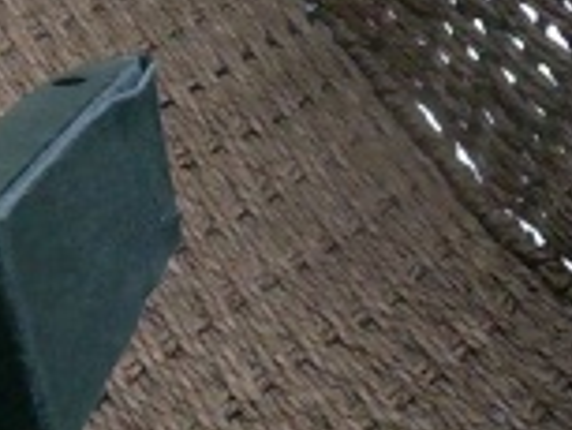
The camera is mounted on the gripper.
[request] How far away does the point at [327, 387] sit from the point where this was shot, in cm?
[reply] It's about 23.2 cm away.
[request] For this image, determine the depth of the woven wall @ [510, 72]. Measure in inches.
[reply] 8.4 in or so.
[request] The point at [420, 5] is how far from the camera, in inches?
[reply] Looks like 9.3 in.
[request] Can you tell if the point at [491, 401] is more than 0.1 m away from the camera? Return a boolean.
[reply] true
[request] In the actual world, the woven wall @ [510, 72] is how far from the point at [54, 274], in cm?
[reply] Roughly 16.1 cm.
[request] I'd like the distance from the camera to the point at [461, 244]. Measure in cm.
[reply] Looks like 25.2 cm.
